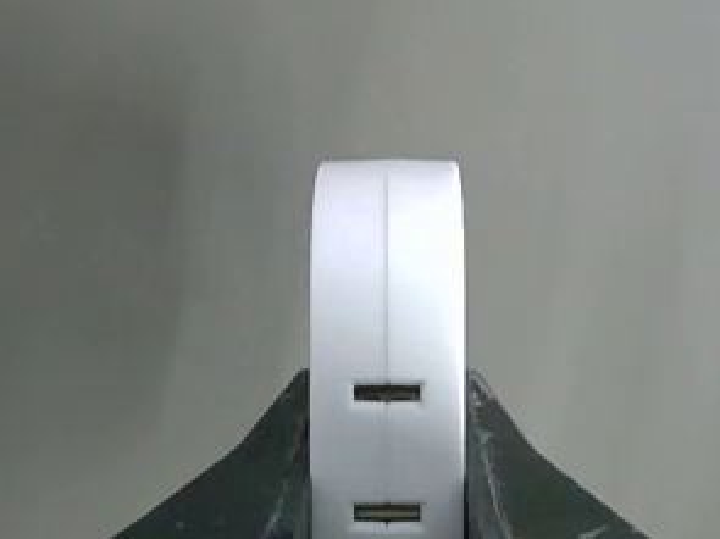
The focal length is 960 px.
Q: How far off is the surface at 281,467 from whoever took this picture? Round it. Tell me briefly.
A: The surface at 281,467 is at a depth of 10 centimetres.
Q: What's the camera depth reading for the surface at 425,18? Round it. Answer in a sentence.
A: The picture puts the surface at 425,18 at a depth of 21 centimetres.
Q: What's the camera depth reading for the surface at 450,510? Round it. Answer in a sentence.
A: Looking through the camera, the surface at 450,510 is about 10 centimetres away.
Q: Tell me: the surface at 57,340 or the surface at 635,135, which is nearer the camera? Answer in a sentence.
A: Out of the surface at 57,340 and the surface at 635,135, closest to the camera is the surface at 57,340.
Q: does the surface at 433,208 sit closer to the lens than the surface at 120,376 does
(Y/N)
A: Y
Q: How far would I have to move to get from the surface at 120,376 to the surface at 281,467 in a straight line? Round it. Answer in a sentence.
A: The surface at 281,467 lies at a distance from the surface at 120,376 of about 8 centimetres.
